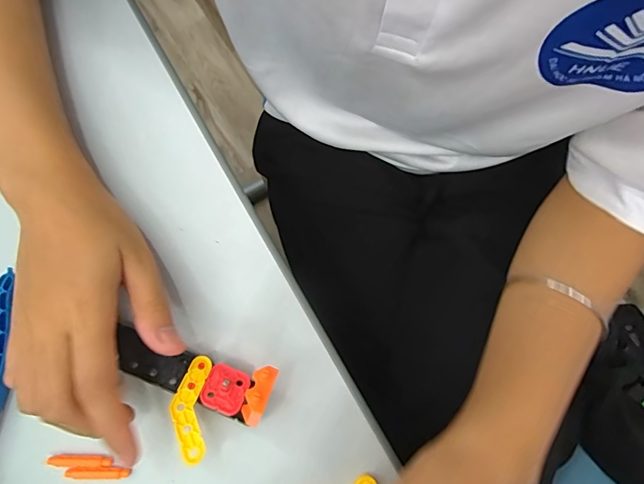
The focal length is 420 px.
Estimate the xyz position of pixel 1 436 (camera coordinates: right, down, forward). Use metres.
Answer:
(-0.195, 0.118, 0.241)

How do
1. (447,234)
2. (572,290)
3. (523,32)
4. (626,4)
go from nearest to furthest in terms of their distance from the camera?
(626,4)
(523,32)
(572,290)
(447,234)

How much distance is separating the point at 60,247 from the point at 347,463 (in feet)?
0.686

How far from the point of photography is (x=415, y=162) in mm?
398

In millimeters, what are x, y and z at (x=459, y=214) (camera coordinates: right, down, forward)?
(128, -26, 407)

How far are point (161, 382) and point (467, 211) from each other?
300 mm

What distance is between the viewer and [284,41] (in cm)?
31.1

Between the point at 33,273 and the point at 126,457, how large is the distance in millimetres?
108

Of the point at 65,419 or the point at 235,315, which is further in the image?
the point at 235,315

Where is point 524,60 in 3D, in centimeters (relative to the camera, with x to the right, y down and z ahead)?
(10.8, -9.8, 23.7)

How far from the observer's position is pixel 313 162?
470 millimetres

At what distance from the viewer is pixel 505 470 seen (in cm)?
20.2

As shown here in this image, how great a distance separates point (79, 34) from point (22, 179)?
0.136 metres

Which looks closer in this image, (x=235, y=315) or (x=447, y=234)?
(x=235, y=315)

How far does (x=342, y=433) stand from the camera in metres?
0.263

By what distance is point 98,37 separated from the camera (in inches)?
11.92

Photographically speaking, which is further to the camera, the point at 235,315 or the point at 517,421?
the point at 235,315

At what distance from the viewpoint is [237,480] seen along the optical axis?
25.0cm

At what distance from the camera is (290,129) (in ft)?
1.557

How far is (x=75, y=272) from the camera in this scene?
20.7cm

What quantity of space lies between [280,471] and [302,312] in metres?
0.096

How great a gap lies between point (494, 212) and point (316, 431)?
0.794 feet

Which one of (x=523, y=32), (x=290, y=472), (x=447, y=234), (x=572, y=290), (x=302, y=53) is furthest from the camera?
(x=447, y=234)
